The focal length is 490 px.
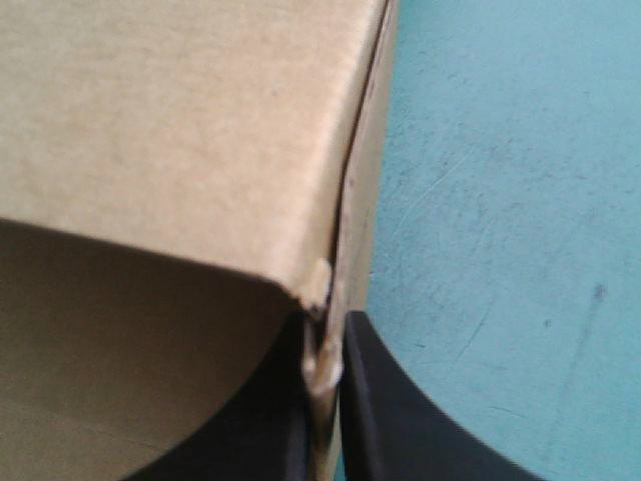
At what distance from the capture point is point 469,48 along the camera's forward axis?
0.372m

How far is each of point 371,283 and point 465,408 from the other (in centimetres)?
8.3

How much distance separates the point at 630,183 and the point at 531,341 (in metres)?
0.130

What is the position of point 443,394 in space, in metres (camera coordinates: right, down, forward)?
(0.066, 0.095, 0.267)

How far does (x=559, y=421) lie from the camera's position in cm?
26.2

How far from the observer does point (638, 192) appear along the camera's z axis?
320mm

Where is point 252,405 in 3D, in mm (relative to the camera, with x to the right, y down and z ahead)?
(-11, 30, 79)

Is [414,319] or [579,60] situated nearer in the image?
[414,319]

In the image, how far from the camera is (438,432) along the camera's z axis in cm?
7.1

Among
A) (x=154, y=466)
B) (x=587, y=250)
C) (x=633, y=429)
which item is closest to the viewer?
(x=154, y=466)

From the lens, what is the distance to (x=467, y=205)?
316mm

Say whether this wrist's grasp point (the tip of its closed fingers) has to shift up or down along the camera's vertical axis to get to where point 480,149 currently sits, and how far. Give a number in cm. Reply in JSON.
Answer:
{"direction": "up", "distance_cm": 7.7}

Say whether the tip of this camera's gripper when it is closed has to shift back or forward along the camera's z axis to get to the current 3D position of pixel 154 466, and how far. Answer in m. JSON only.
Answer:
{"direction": "back", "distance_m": 0.061}

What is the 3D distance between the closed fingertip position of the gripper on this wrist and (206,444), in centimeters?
5.7

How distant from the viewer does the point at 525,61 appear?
366mm

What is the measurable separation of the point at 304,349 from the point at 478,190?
25.1 cm

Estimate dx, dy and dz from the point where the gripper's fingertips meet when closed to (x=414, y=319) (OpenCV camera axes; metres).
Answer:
(0.053, 0.026, 0.162)

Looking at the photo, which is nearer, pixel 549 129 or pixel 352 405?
pixel 352 405

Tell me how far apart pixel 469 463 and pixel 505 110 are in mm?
323

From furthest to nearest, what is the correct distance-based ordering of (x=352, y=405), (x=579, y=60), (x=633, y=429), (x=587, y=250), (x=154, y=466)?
(x=579, y=60)
(x=587, y=250)
(x=633, y=429)
(x=352, y=405)
(x=154, y=466)

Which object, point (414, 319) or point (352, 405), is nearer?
point (352, 405)

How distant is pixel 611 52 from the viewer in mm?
370

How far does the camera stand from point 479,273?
29.7 cm

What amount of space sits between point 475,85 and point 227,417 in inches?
13.10

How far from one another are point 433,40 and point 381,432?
35.4cm

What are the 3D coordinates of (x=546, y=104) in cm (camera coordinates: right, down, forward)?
(15.9, -7.9, 35.0)

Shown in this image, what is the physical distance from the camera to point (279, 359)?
0.310ft
